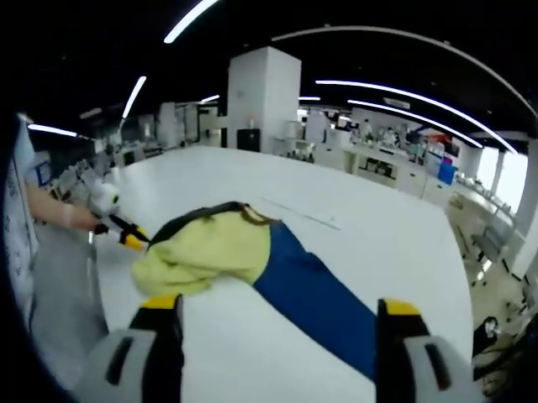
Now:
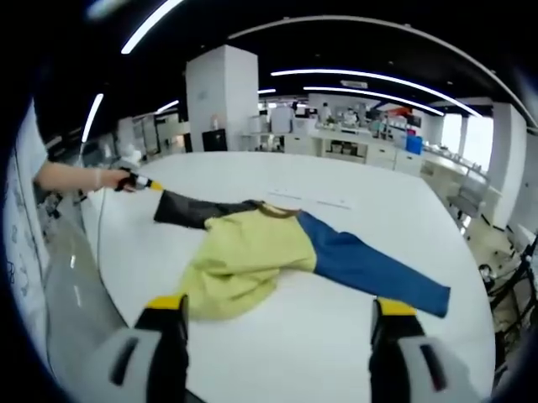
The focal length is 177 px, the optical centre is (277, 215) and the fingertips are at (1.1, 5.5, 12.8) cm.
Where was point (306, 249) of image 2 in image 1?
[259, 261]
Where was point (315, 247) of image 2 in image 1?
[270, 261]
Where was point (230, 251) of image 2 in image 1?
[188, 244]
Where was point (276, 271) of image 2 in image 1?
[215, 273]
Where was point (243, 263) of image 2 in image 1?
[193, 257]
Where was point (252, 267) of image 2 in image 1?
[198, 263]
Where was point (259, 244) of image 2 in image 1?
[217, 245]
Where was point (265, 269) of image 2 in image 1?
[208, 269]
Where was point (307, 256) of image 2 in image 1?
[254, 268]
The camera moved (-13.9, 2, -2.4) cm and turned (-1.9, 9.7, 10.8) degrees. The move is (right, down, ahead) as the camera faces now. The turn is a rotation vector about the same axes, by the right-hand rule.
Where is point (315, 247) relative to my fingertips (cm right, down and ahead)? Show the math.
Same point in image 1: (270, 261)
Lens distortion: small
Corrected for the turn = (270, 261) rotated by (1.9, -9.7, -10.8) degrees = (248, 259)
Disparity in x = 248 - 315 = -67 px
Pixels from centre = 248 - 277 = -29 px
Depth = (focal length * move right - pixels from centre * move ahead) / disparity = (177 * (-13.9) - (-29) * (-2.4)) / (-67) = (-2460.3 - 69.6) / (-67) = -2529.9 / (-67) = 37.8 cm
Right of the camera ≈ 8.4 cm
Down from the camera ≈ 7.1 cm
Offset = (right, down, depth) - fingertips = (8.4, 7.1, 37.8) - (1.1, 5.5, 12.8) = (7.3, 1.6, 25.0) cm
Would closing now pinch that exact spot? no
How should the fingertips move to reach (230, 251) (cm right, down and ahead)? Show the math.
Same point in image 1: (188, 244)
Lens distortion: too large to triangulate
Estimated depth ≈ 33.4 cm
Right of the camera ≈ -9.2 cm
Down from the camera ≈ 7.2 cm
Offset = (right, down, depth) - fingertips = (-9.2, 7.2, 33.4) - (1.1, 5.5, 12.8) = (-10.3, 1.7, 20.6) cm
Would closing now pinch that exact spot? no
